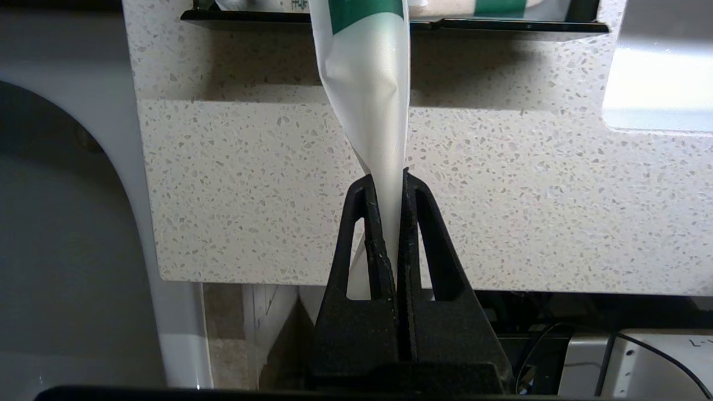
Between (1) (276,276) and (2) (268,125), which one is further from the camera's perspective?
(1) (276,276)

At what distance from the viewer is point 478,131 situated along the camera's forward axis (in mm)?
252

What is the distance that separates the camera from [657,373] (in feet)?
1.445

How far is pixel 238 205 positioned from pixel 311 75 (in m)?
0.105

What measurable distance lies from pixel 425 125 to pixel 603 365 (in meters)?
0.444

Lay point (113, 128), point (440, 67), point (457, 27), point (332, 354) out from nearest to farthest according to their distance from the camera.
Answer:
point (332, 354), point (457, 27), point (440, 67), point (113, 128)

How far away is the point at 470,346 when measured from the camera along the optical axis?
73 millimetres

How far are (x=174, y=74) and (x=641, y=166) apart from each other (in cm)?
32.9

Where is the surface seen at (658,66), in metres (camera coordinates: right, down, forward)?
(0.306, -0.136, 0.370)

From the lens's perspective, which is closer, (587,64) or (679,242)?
(587,64)

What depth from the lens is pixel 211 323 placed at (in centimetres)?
57.2

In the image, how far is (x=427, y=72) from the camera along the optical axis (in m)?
0.241

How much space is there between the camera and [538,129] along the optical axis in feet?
0.829

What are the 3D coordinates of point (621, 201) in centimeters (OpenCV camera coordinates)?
(19.6, 0.1, 26.8)

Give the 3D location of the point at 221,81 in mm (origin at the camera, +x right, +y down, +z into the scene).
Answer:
(-89, -78, 241)

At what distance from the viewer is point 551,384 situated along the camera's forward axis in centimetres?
48.5

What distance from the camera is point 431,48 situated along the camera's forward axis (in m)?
0.237

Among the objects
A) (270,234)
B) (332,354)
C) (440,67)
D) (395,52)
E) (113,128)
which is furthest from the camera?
(113,128)

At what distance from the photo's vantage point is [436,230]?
10.8 cm

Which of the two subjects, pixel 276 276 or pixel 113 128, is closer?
pixel 276 276

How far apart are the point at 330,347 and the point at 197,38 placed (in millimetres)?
229

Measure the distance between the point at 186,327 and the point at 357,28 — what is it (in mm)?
546

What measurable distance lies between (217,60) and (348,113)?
15.7cm
